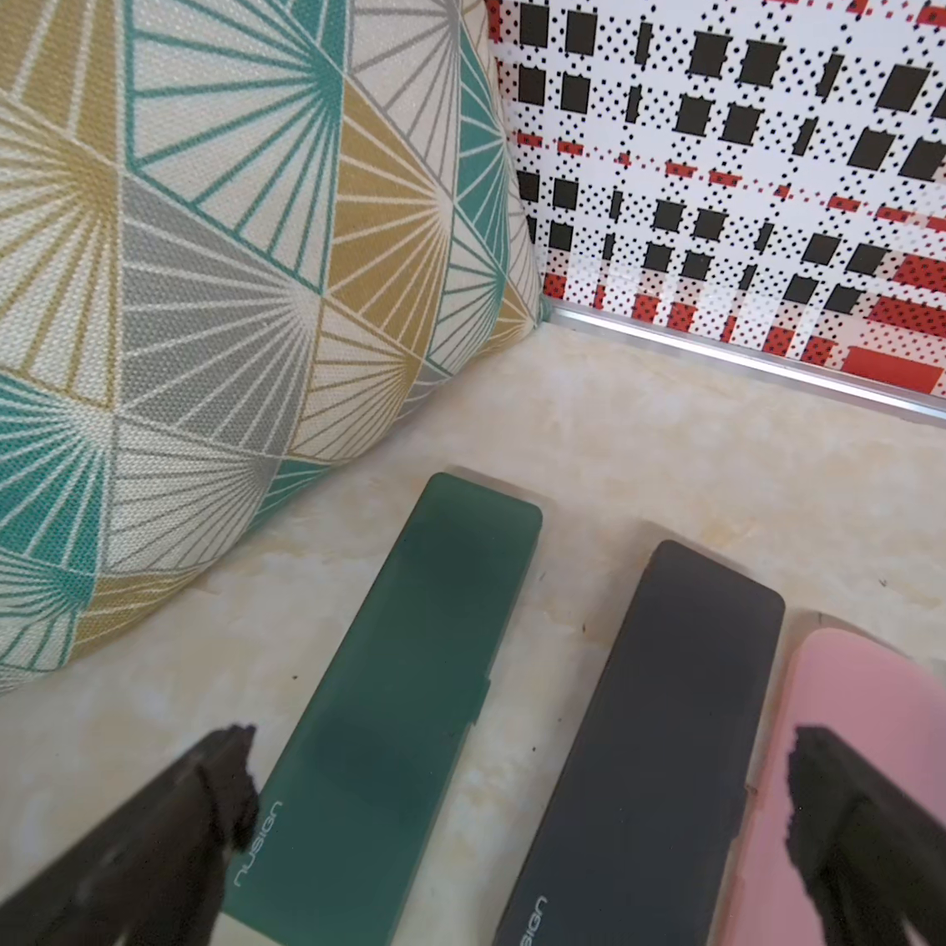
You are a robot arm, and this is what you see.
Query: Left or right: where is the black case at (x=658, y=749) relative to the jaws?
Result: right
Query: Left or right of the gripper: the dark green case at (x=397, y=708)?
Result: left
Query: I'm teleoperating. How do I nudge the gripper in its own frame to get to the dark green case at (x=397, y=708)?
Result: 51 mm left, then 122 mm down, then 108 mm forward
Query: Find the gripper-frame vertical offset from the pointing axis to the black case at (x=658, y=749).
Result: 131 mm down
